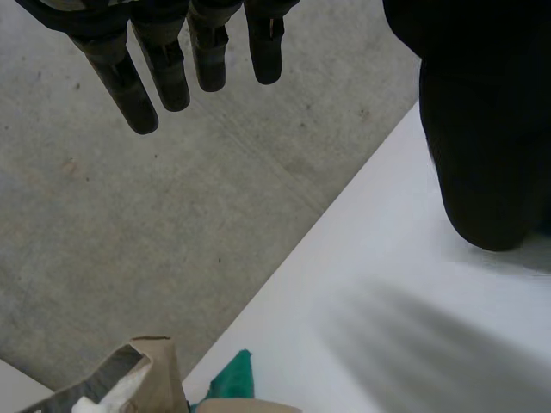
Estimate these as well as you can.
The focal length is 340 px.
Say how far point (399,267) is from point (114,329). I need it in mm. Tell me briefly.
Around 524 mm, point to point.
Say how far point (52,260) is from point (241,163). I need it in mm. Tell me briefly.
Around 375 mm, point to point.
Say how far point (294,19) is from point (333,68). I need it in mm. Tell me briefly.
Around 121 mm, point to point.
